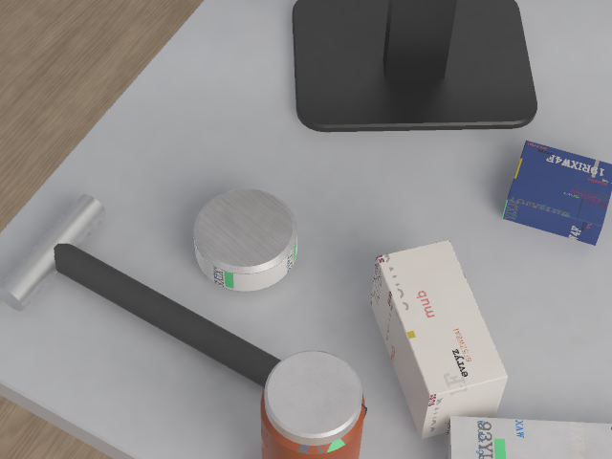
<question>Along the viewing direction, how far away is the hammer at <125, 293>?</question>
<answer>975 mm</answer>
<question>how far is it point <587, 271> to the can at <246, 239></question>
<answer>286 mm</answer>
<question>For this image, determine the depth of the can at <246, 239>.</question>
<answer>993 mm</answer>
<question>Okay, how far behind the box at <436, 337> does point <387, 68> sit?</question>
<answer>213 mm</answer>
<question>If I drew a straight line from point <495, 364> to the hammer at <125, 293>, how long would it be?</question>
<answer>297 mm</answer>
